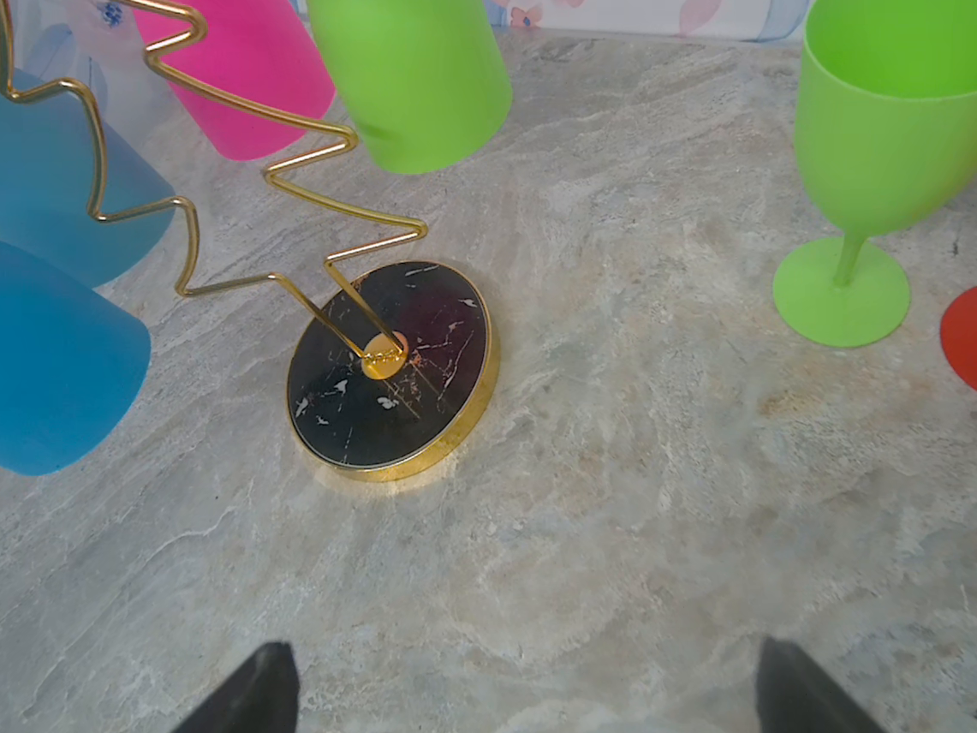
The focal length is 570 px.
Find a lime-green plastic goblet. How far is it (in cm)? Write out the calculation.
Position in the image: (932, 30)
Edges: (799, 89), (968, 180)
Size in the image = √((968 - 799)² + (180 - 89)²) = 192 px
Physical size ≈ 7.5 cm
Distance = focal length · physical size / size in the image = 570 · 7.5 / 192 = 22.3 cm
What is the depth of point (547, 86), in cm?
51.9
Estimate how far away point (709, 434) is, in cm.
33.4
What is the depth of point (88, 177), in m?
0.291
